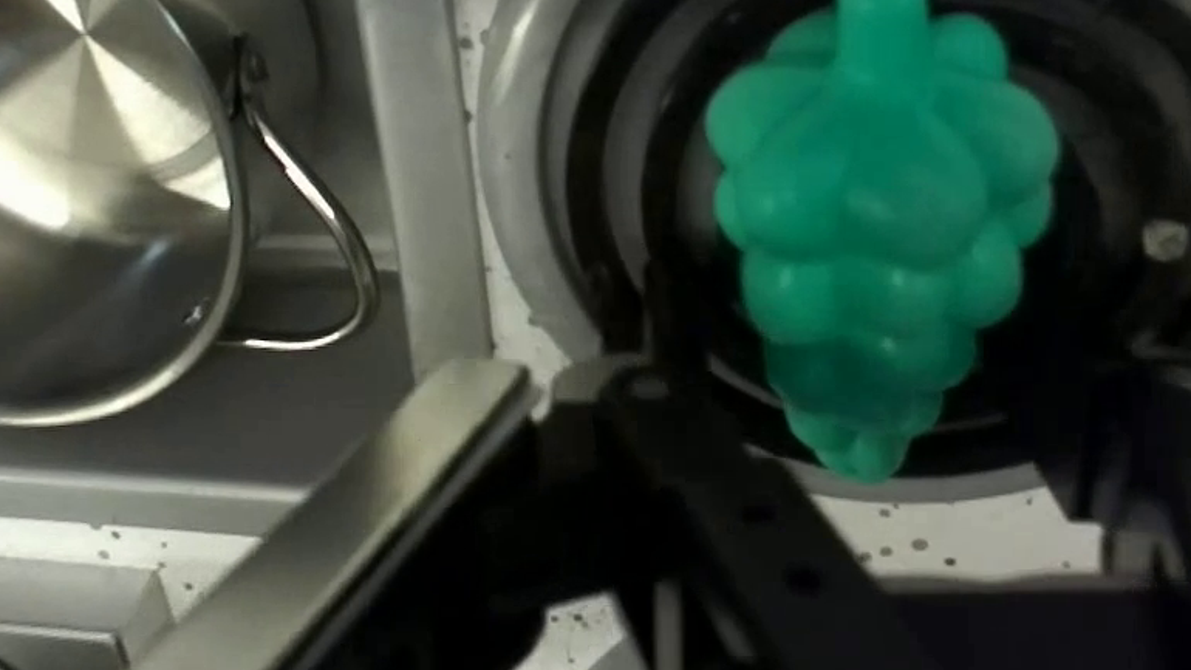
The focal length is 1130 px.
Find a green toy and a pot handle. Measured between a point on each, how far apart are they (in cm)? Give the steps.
Green toy: pixel (885, 146), depth: about 12.8 cm
Pot handle: pixel (348, 249), depth: about 21.7 cm
Offset in the image plane: about 8.6 cm
Depth offset = 21.7 - 12.8 = 8.9 cm
Straight-line distance = sqrt(offset in the image plane^2 + depth offset^2) = sqrt(8.6^2 + 8.9^2) = 12.4 cm
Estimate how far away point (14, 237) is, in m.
0.254
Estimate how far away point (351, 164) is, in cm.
22.8
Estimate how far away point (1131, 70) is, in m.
0.156
